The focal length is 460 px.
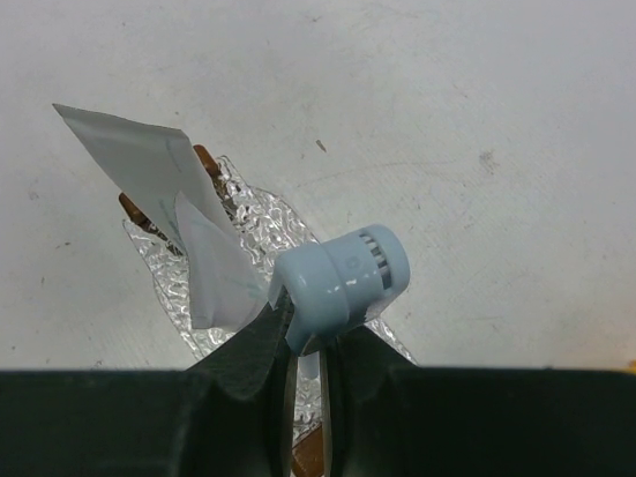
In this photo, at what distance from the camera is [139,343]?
0.319m

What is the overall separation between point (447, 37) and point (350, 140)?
0.128 m

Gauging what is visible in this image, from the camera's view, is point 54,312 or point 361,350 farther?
point 54,312

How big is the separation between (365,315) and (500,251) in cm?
27.7

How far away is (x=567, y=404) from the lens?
0.032 metres

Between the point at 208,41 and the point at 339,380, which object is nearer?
the point at 339,380

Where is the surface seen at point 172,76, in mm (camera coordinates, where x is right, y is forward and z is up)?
(-124, 386, 138)

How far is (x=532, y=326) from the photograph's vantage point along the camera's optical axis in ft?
1.021

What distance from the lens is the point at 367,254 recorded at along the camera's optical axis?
7.5cm

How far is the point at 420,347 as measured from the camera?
1.018ft

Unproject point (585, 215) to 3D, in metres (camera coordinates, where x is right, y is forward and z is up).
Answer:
(0.198, 0.333, 0.017)

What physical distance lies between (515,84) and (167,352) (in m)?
0.340

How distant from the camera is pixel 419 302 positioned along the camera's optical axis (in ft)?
1.048

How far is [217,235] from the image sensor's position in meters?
0.179

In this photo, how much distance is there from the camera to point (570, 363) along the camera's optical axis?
303 millimetres

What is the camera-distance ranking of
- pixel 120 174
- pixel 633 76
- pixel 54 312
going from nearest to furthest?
pixel 120 174, pixel 54 312, pixel 633 76

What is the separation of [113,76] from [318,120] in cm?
18.3

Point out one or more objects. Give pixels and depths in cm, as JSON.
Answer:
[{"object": "toothbrush", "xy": [343, 280], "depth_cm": 7.4}, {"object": "tray", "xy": [176, 293], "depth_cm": 32.5}, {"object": "toothpaste tube", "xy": [136, 161], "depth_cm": 17.4}]
